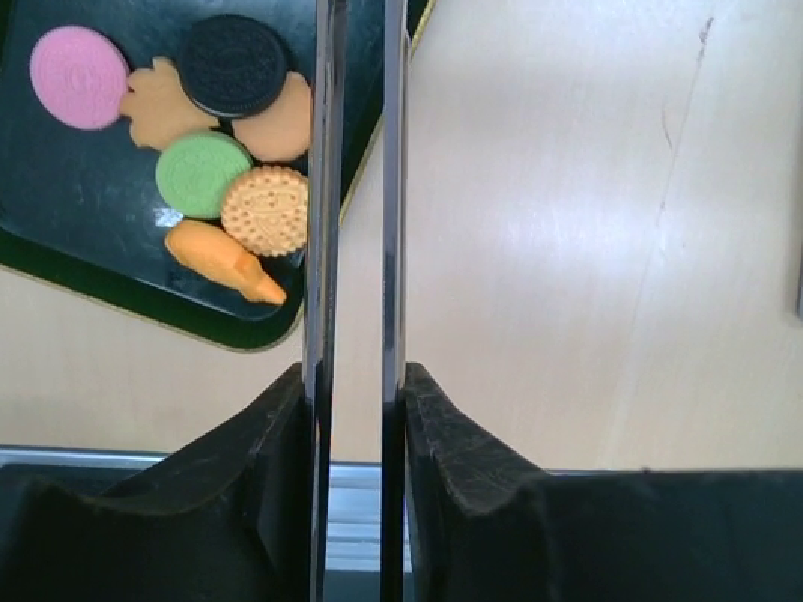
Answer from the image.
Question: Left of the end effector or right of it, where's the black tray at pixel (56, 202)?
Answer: That's left.

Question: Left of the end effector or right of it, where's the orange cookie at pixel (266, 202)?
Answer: That's left.

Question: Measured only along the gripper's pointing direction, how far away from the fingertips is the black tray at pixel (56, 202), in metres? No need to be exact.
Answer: About 0.15 m along the axis.

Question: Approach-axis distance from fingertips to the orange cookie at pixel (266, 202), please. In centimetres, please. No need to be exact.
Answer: Estimated 13 cm.

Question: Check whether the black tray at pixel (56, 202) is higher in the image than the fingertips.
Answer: Yes.

